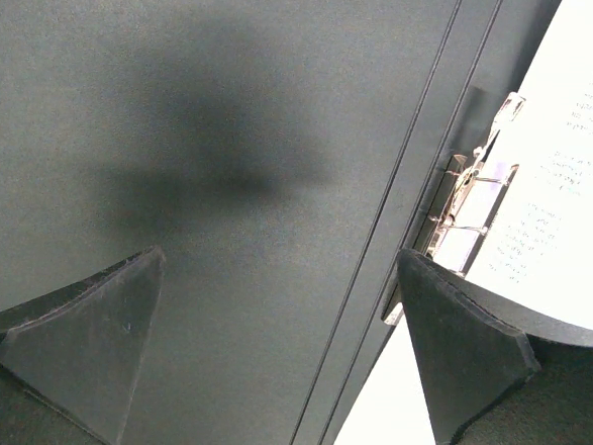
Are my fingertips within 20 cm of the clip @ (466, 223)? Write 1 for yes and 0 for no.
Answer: 1
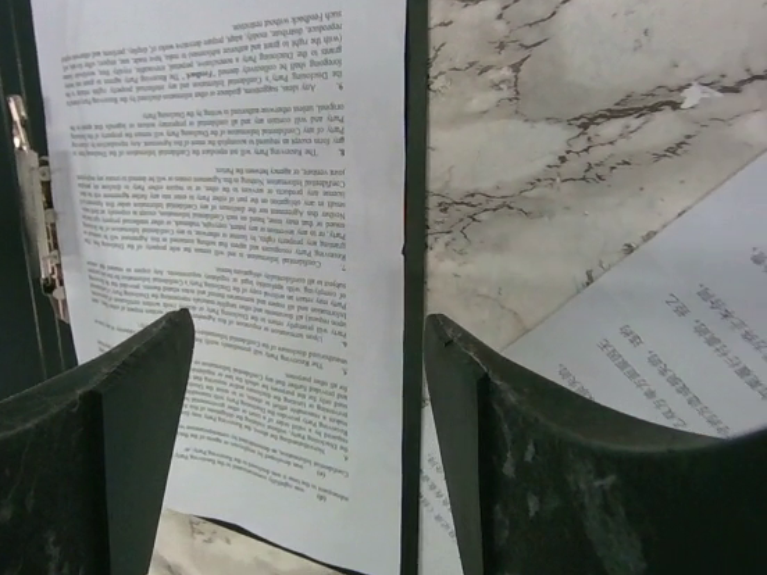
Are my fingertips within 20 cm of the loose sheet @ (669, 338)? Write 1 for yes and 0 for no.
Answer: 1
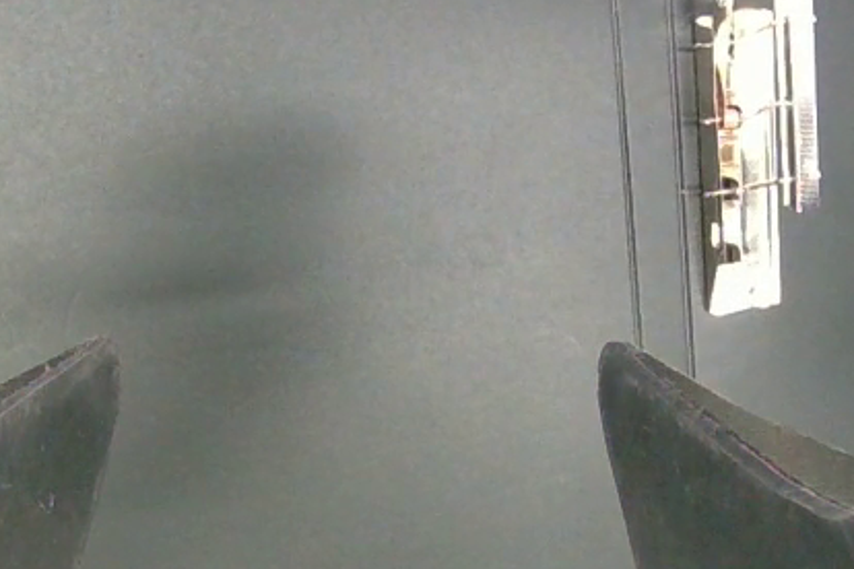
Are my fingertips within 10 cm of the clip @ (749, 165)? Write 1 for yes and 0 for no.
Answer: 0
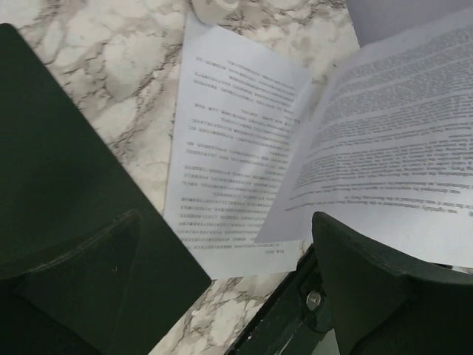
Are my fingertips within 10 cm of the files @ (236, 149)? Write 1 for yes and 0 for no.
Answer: 0
